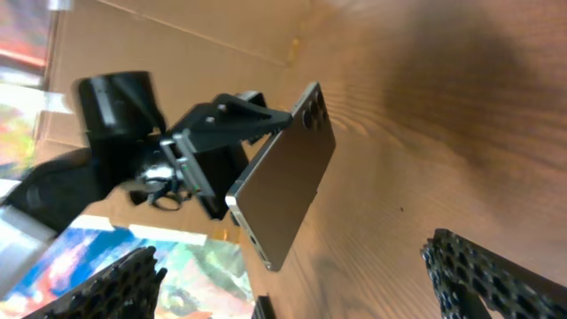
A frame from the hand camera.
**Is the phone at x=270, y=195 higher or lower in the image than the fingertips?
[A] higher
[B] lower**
A

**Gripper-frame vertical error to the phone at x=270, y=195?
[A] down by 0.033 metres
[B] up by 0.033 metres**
A

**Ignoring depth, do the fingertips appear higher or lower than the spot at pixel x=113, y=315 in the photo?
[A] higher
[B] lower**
A

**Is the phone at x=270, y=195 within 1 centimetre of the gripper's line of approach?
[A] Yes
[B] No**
B

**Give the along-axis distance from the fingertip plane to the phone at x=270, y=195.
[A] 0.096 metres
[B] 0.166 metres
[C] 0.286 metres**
A

